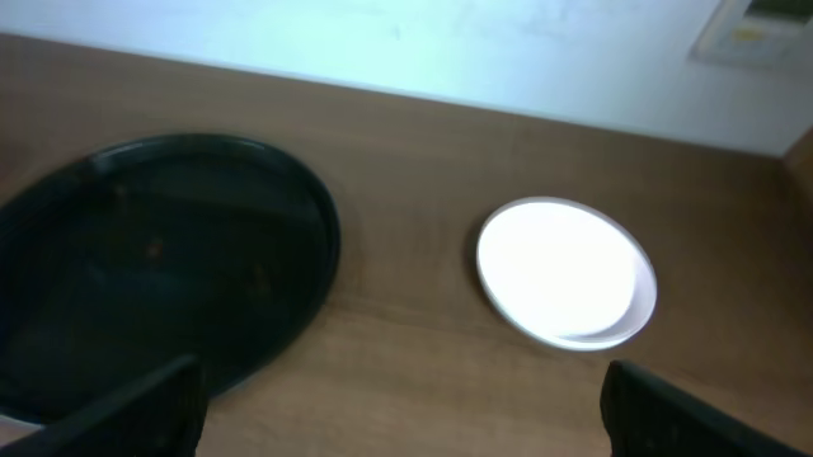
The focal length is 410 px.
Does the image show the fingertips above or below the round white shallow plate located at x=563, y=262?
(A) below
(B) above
A
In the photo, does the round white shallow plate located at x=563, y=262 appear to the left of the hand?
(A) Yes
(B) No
B
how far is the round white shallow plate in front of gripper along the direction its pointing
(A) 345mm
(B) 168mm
A
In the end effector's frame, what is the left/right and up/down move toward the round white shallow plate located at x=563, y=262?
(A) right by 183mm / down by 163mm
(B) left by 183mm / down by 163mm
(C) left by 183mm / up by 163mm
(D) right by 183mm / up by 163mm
A
